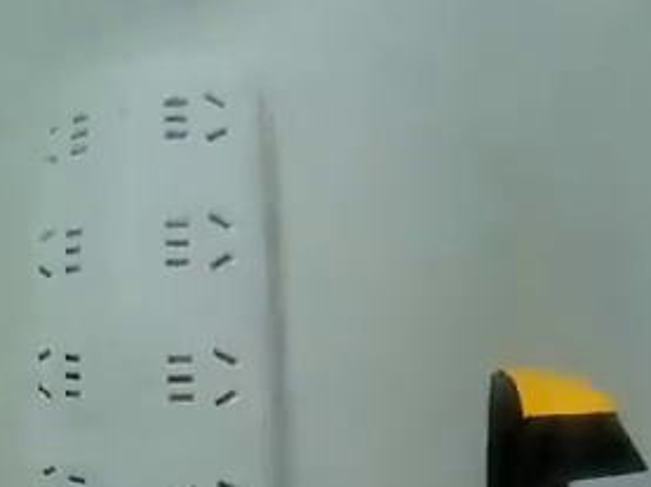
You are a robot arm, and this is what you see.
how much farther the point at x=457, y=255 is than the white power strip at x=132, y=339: 4 cm
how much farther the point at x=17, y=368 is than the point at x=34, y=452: 4 cm
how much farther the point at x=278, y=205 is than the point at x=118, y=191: 3 cm
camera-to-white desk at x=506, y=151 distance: 20 cm
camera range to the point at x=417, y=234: 19 cm
